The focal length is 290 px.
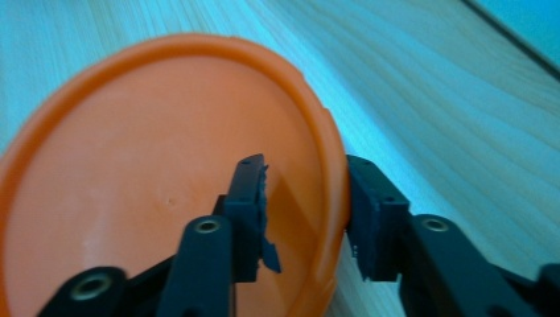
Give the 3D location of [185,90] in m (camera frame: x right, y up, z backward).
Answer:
(-0.042, 0.030, -0.128)

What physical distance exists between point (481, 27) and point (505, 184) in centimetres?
8.9

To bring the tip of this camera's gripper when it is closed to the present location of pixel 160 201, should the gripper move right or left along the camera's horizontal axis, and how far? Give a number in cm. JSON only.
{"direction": "left", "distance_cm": 5.4}

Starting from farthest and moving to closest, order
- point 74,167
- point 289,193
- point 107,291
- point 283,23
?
point 283,23 > point 74,167 > point 289,193 > point 107,291

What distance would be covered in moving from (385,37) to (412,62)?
0.022 m

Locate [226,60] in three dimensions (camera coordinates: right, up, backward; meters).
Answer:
(-0.024, 0.044, -0.128)

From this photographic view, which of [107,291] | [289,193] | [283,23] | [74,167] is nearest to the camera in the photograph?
[107,291]

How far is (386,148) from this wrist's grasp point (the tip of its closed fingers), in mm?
43

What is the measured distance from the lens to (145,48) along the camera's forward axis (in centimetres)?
13.7

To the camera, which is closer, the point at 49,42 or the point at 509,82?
the point at 509,82

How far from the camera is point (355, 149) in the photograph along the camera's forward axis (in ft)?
0.424

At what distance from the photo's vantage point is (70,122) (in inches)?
5.10

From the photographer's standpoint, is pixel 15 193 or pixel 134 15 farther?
pixel 134 15

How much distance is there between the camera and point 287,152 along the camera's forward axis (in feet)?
0.333

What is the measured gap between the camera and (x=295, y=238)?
0.302ft

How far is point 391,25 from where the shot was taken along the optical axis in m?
0.158

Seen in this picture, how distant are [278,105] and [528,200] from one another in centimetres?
10.6

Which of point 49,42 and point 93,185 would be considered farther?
point 49,42

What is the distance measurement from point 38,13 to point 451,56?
0.262 metres

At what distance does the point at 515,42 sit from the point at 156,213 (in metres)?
0.187

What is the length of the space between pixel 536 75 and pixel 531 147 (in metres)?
0.040

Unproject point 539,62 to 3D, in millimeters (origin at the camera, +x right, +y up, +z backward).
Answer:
(125, 46, -138)

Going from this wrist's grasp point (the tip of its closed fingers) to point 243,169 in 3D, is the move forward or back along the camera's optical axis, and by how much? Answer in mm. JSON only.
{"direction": "back", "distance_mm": 26}

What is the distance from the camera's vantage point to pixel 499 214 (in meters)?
0.111

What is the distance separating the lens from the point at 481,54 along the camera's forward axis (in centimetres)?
14.3

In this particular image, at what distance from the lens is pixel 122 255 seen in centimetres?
10.0

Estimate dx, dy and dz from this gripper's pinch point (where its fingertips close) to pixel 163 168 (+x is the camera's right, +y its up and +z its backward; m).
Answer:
(-0.055, 0.002, -0.002)
